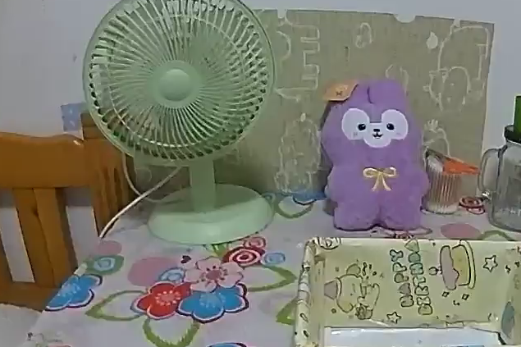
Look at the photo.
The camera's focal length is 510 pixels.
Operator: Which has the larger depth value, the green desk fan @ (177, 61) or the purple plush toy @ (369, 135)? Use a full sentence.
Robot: Measured from the camera, the farther of the green desk fan @ (177, 61) and the purple plush toy @ (369, 135) is the purple plush toy.
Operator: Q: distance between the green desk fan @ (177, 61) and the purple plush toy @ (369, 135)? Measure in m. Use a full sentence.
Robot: The distance of the green desk fan @ (177, 61) from the purple plush toy @ (369, 135) is about 0.279 m.
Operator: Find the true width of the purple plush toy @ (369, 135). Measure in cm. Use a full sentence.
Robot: The physical width of the purple plush toy @ (369, 135) comes out to 12.5 cm.
